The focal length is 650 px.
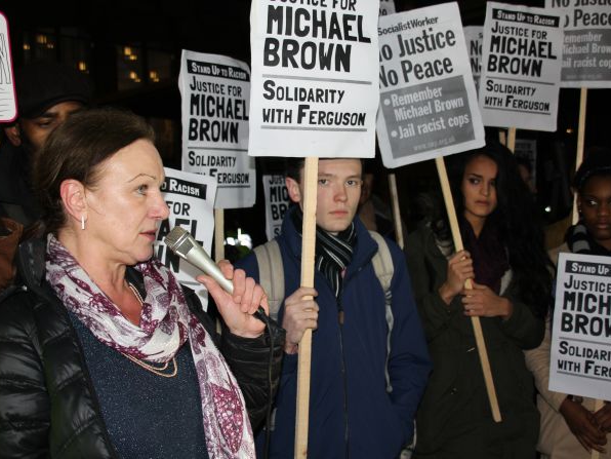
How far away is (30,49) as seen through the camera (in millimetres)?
16551

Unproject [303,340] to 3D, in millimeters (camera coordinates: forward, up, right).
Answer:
(2500, -427, -6)

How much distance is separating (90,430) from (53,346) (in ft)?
0.73

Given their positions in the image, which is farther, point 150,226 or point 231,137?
point 231,137

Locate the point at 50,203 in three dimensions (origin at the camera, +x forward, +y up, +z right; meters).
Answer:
(1.84, 0.07, -0.73)

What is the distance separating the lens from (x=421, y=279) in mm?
3545

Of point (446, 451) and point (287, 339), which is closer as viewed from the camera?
point (287, 339)

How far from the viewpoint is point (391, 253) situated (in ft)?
9.72

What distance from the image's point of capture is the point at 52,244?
180 centimetres

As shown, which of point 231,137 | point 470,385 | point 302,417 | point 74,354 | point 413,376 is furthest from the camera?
point 231,137

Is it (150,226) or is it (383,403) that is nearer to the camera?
(150,226)

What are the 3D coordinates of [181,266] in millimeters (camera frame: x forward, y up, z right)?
(3528, -202, -675)

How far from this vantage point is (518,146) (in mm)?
9194

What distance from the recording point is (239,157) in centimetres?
438

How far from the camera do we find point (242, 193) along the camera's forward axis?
14.7 ft

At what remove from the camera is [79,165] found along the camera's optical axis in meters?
1.76

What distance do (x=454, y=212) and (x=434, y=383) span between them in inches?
35.9

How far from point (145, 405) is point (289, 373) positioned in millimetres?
1088

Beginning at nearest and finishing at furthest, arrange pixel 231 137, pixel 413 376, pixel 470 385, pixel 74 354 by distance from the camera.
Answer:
pixel 74 354
pixel 413 376
pixel 470 385
pixel 231 137

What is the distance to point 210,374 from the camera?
190cm

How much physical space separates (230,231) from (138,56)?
12.3 metres

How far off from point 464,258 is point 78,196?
222cm

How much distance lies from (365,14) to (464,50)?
1050mm
